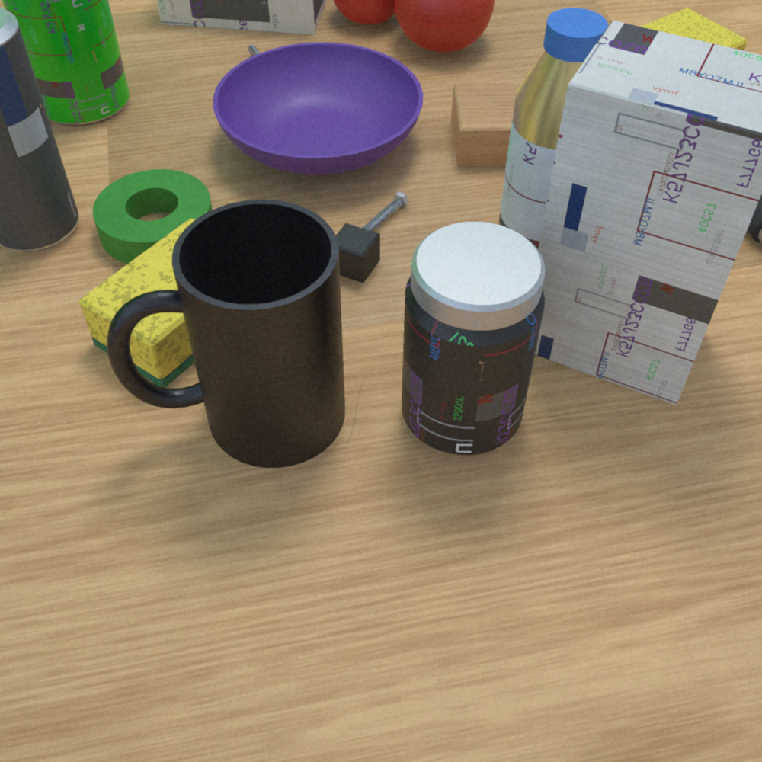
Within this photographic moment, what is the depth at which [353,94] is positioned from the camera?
2.099 ft

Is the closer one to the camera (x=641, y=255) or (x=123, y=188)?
(x=641, y=255)

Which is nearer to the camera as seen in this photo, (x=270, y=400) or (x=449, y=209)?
(x=270, y=400)

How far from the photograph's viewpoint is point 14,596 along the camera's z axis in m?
0.394

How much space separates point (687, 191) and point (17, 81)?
0.342m

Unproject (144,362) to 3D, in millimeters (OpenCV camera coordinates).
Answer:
(-123, -10, 464)

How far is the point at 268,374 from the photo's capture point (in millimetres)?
387

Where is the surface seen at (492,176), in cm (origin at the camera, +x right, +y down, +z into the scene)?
(7.4, -13.6, 59.4)

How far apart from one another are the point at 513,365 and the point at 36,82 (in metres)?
0.307

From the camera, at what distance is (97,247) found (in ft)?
1.792

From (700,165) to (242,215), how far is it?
0.198 m

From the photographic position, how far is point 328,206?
22.55 inches

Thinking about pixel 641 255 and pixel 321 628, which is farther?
pixel 641 255

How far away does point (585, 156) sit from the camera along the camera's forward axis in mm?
388

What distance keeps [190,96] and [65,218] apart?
0.552 ft

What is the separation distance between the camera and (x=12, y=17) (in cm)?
46.4

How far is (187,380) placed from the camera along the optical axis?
0.476m
